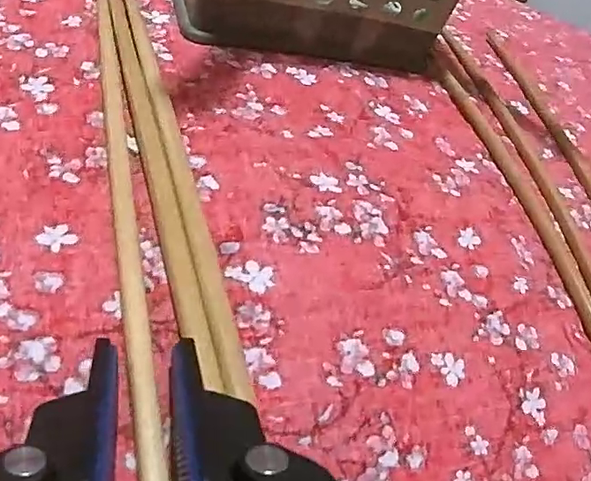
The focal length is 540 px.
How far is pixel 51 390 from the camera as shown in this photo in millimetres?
117

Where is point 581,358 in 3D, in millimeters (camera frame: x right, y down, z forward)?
(117, 46, 192)

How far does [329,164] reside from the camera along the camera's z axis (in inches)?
7.86

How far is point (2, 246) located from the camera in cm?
13.3

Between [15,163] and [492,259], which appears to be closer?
[15,163]

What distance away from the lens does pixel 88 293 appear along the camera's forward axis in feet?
0.444

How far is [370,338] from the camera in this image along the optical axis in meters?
0.161

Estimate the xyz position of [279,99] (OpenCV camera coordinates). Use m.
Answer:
(-0.005, -0.056, 0.215)

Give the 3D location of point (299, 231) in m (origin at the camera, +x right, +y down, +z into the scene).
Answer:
(0.001, -0.003, 0.175)

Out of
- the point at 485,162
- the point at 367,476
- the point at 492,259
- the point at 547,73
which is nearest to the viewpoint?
the point at 367,476

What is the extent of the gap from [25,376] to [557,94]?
1.183 ft

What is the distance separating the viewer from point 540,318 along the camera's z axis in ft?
0.640

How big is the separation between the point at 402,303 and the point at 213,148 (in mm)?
82

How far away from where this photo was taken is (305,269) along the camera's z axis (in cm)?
16.6

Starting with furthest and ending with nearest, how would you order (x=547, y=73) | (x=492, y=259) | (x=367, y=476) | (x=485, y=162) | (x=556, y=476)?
1. (x=547, y=73)
2. (x=485, y=162)
3. (x=492, y=259)
4. (x=556, y=476)
5. (x=367, y=476)

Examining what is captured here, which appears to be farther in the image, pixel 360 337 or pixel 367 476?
pixel 360 337

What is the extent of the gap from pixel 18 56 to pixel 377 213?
0.147 m

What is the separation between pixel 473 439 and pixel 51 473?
12.7 cm

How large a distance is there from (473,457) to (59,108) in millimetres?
177

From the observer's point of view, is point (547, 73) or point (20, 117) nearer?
point (20, 117)

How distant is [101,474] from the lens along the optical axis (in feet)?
0.238

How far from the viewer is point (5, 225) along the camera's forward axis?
0.448 ft

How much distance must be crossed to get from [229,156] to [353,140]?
0.057 m
